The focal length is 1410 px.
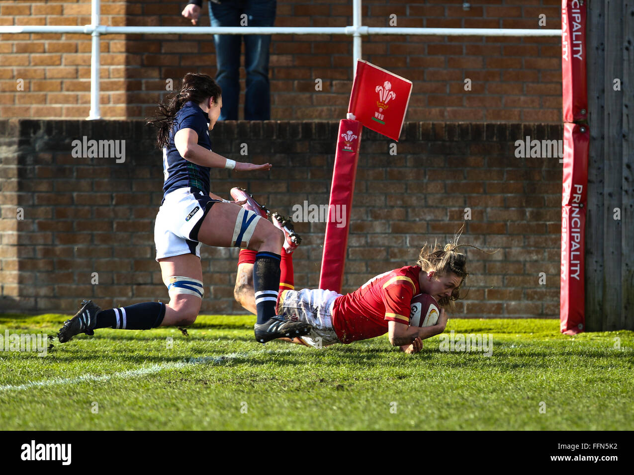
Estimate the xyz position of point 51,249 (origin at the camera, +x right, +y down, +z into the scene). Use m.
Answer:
(-2.60, 0.11, 13.82)

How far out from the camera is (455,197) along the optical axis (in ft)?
45.3

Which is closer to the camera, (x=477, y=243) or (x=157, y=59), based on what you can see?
(x=477, y=243)

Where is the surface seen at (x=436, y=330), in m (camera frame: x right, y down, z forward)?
(0.79, 0.62, 9.36)

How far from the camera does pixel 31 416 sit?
245 inches

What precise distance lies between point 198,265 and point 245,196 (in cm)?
119

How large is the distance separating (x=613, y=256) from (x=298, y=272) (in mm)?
3111

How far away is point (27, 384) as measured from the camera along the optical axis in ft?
25.5

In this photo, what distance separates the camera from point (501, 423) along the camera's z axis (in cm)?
603

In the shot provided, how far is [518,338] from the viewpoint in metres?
12.4

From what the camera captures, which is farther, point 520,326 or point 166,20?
point 166,20

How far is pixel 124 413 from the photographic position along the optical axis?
20.8 feet

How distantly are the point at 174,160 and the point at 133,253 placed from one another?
15.0 ft

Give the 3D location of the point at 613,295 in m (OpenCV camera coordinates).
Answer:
(2.64, 0.52, 12.52)

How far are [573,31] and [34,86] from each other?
315 inches

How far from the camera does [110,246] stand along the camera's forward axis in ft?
45.4

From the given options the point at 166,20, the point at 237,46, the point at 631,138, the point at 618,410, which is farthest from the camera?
the point at 166,20

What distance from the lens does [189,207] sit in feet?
29.2

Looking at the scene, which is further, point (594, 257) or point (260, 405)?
point (594, 257)

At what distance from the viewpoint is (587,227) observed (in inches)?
495

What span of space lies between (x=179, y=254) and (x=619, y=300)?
491 cm

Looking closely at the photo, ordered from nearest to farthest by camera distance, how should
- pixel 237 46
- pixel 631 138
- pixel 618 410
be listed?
pixel 618 410, pixel 631 138, pixel 237 46
